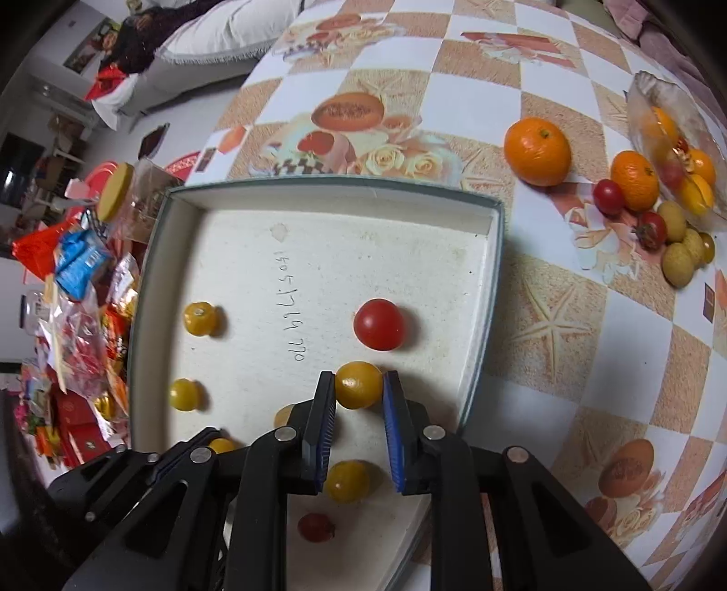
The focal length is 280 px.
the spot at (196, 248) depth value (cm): 18
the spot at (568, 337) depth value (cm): 11
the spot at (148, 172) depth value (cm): 33
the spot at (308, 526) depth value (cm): 12
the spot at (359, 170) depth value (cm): 15
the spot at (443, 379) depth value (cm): 12
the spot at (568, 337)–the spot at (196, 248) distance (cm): 24
